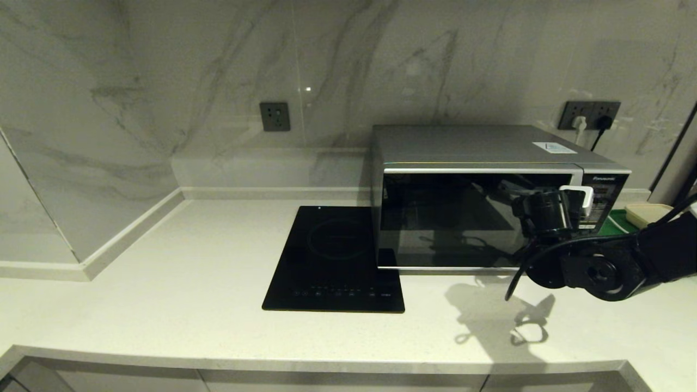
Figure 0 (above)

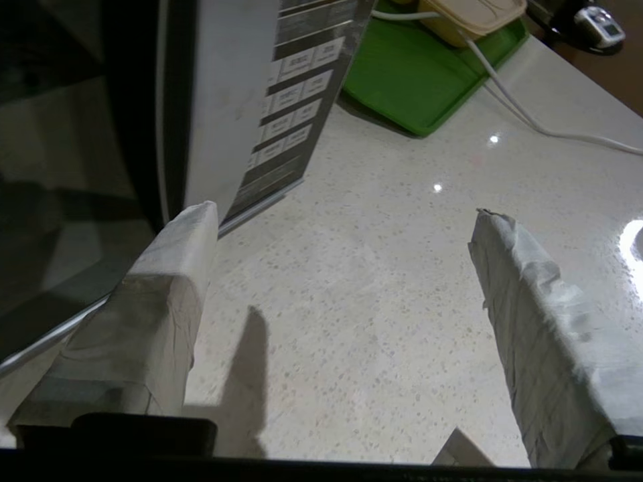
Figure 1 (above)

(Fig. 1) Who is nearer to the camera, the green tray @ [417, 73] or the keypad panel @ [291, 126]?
keypad panel
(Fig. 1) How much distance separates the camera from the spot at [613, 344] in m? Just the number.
0.082
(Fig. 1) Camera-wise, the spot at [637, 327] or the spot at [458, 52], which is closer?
spot at [637, 327]
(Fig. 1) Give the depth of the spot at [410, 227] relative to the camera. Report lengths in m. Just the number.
0.376
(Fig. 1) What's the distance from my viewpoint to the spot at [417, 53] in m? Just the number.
0.504
